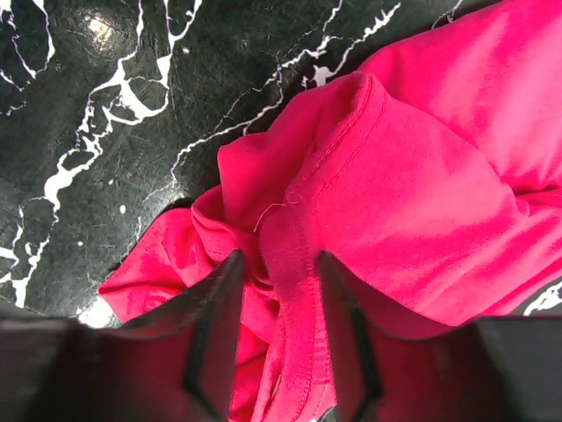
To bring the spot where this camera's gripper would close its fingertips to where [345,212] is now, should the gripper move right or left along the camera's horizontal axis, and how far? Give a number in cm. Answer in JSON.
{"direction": "right", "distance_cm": 2.6}

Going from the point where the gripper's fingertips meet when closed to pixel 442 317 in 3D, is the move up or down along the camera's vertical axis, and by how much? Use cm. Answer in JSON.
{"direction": "down", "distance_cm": 3.4}

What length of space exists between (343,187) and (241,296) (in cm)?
6.0

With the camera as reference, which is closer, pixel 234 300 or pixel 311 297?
pixel 234 300

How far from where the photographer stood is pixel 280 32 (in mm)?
156

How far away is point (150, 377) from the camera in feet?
0.17

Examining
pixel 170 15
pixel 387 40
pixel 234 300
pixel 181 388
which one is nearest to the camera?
pixel 181 388

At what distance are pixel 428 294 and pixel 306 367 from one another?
0.07 meters

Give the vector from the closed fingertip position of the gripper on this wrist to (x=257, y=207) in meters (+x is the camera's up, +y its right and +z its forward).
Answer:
(0.022, -0.010, 0.004)

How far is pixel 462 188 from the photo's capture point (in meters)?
0.15

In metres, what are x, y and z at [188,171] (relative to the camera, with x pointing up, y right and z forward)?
(0.022, -0.049, 0.174)

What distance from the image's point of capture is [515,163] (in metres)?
0.18

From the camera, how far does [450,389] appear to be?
41mm

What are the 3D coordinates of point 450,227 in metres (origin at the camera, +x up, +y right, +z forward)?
(-0.006, 0.076, 0.157)

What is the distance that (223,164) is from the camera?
15.5 centimetres

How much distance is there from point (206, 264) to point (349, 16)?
0.13 meters

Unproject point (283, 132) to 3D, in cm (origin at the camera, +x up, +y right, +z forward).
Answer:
(3.6, -0.1, 15.1)

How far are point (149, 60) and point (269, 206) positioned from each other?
83 mm

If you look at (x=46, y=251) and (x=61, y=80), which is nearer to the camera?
(x=61, y=80)

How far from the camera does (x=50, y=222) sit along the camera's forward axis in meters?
0.17

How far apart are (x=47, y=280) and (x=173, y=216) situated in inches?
3.11

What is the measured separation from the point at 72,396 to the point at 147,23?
0.495ft

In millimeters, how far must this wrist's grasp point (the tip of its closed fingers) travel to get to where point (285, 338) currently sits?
39

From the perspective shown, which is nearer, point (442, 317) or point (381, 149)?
point (381, 149)

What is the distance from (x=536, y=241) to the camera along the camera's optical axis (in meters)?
0.17

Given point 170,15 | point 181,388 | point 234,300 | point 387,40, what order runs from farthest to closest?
point 387,40, point 170,15, point 234,300, point 181,388

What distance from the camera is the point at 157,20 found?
144 millimetres
